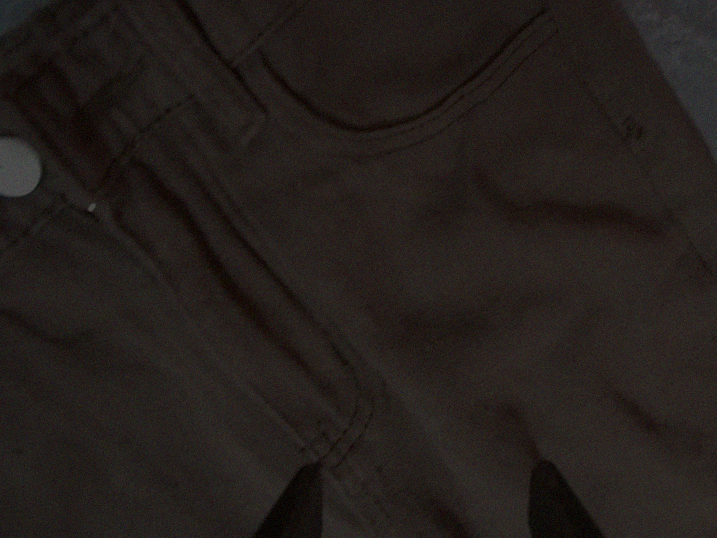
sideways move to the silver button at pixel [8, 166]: left: 13 cm
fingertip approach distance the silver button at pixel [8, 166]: 7 cm
